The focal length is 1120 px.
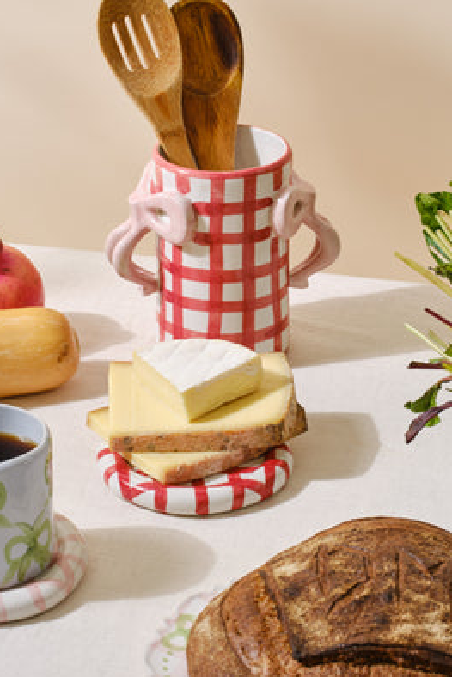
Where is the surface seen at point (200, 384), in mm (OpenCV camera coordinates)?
(-25, 44, 1084)

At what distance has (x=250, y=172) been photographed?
1.22m

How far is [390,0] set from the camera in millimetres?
2303

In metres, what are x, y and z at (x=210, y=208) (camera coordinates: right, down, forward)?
(-0.02, -0.14, 1.23)

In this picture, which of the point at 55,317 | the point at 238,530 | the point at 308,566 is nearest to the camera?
the point at 308,566

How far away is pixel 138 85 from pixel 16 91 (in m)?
1.45

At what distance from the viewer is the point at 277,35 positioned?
2.40 metres

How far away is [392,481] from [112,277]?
589 millimetres

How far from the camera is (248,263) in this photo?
126 cm

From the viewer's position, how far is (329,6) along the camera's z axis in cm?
234

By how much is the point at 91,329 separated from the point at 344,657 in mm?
741

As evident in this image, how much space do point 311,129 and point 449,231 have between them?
1.34 meters

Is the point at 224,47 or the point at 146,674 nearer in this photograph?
the point at 146,674

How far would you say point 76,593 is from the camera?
0.95 m

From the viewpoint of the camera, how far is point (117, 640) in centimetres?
90

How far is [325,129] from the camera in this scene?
247 cm

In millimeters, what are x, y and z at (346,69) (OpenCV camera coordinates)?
(257, -576, 2395)

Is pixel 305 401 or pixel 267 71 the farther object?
pixel 267 71

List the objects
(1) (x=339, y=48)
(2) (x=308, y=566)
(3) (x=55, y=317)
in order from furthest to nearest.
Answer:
(1) (x=339, y=48), (3) (x=55, y=317), (2) (x=308, y=566)

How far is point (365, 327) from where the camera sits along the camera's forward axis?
1.45 meters

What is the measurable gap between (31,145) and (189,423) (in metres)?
1.71

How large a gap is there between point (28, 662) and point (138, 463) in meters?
0.26

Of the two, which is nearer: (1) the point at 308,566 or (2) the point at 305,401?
(1) the point at 308,566
